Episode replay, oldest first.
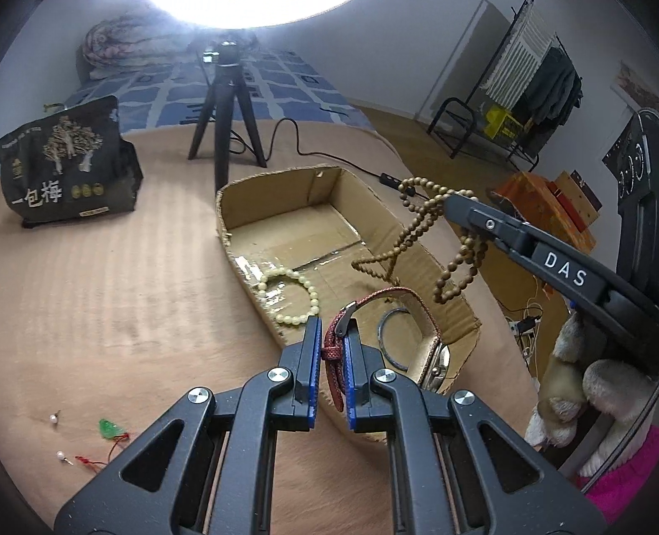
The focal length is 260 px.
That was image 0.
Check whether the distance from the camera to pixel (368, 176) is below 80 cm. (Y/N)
Y

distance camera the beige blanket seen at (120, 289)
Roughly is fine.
20 cm

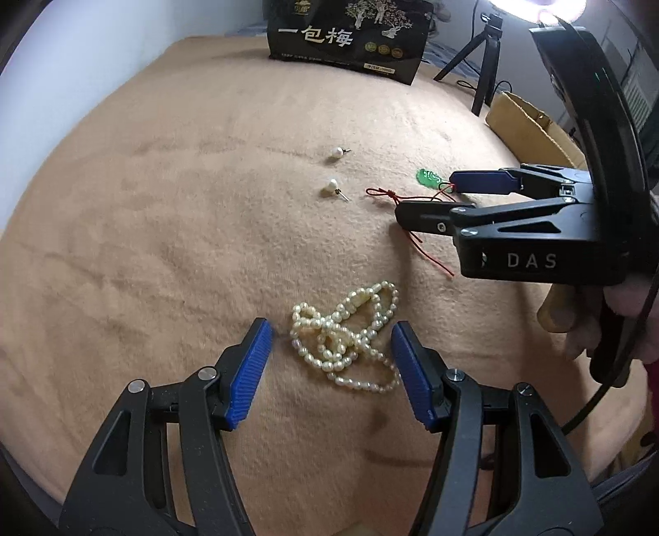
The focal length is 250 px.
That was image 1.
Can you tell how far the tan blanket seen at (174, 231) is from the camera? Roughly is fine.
13 cm

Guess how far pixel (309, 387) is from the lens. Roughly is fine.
11 cm

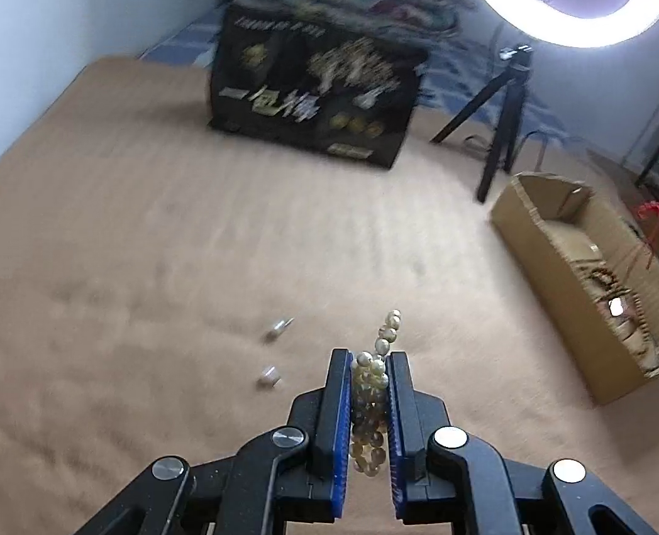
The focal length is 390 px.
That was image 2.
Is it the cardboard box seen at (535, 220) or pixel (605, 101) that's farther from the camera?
Pixel (605, 101)

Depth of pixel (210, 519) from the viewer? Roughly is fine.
6 cm

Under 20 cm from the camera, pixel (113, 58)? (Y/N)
N

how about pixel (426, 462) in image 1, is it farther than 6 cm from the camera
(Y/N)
Y

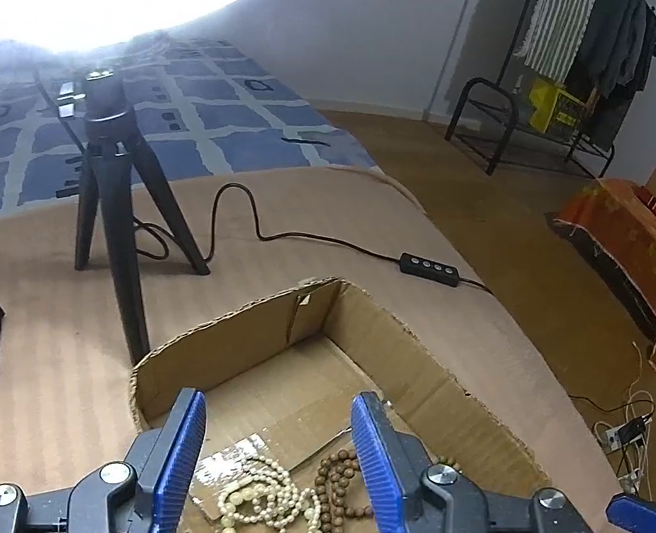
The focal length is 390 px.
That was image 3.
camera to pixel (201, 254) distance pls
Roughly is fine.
33 cm

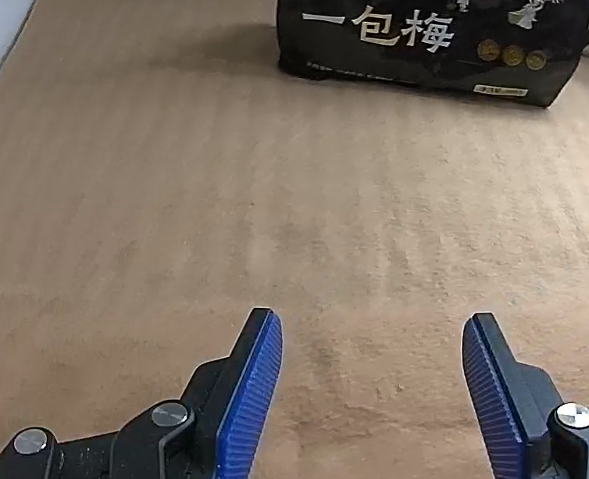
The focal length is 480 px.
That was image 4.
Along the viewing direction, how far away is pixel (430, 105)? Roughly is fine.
34 cm

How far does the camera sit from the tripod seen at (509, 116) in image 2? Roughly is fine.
41 cm

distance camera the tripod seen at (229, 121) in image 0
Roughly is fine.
24 cm

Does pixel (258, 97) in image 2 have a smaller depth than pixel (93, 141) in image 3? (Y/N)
N

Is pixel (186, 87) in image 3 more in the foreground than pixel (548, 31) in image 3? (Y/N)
Y

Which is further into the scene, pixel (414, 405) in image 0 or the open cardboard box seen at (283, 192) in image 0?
The open cardboard box seen at (283, 192) in image 0

